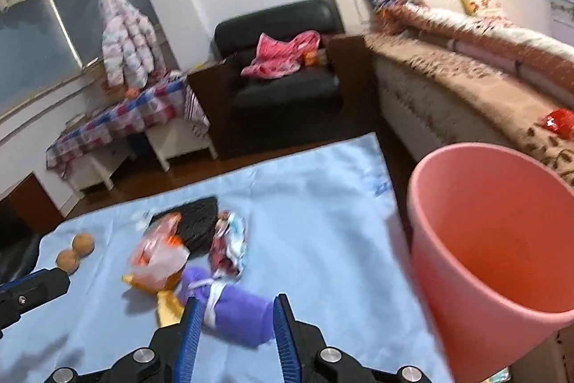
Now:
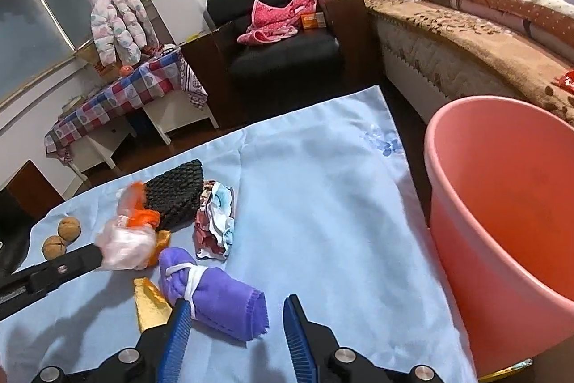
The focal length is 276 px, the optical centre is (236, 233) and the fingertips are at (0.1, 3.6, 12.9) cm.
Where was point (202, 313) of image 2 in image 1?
[222, 322]
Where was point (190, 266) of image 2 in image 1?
[211, 283]
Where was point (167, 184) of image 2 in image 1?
[187, 213]
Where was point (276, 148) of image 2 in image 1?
[282, 186]
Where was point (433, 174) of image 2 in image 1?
[414, 215]
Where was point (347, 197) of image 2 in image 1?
[342, 231]
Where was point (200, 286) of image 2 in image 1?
[221, 299]
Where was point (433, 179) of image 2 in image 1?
[413, 219]
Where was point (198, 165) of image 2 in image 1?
[215, 200]
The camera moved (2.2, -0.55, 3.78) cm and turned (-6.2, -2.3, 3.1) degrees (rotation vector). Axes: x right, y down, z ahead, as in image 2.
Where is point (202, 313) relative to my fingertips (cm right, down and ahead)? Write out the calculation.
Match in image 1: (222, 322)
Lens distortion: small
With the camera's turn undone = (222, 322) rotated by (6.2, 2.3, -3.1) degrees = (237, 290)
Parallax in x = 237 - 202 = 35 px
Pixels from centre = 237 - 236 = 1 px
Depth = (focal length * move right - pixels from centre * move ahead) / parallax = (276 * 2.2 - 1 * 3.78) / 35 = (607.2 - 3.78) / 35 = 603.42 / 35 = 17.2 cm
Right of the camera = (x - centre x) * depth / focal length = (202 - 236) * 17.2 / 276 = -2.1 cm
Down from the camera = (y - centre y) * depth / focal length = (313 - 233) * 17.2 / 276 = 5.0 cm
From the fingertips = (right, down, depth) - fingertips = (-2.1, 5.0, 17.2) - (0.1, 3.6, 12.9) = (-2.2, 1.4, 4.3) cm
Between the fingers? no
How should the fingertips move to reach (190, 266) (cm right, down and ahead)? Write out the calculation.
Match in image 1: (211, 283)
Lens distortion: small
With the camera's turn undone = (211, 283) rotated by (6.2, 2.3, -3.1) degrees = (224, 254)
Parallax in x = 224 - 190 = 34 px
Pixels from centre = 224 - 236 = -12 px
Depth = (focal length * move right - pixels from centre * move ahead) / parallax = (276 * 2.2 - (-12) * 3.78) / 34 = (607.2 - (-45.36)) / 34 = 652.56 / 34 = 19.2 cm
Right of the camera = (x - centre x) * depth / focal length = (190 - 236) * 19.2 / 276 = -3.2 cm
Down from the camera = (y - centre y) * depth / focal length = (266 - 233) * 19.2 / 276 = 2.3 cm
From the fingertips = (right, down, depth) - fingertips = (-3.2, 2.3, 19.2) - (0.1, 3.6, 12.9) = (-3.3, -1.3, 6.3) cm
Between the fingers? no
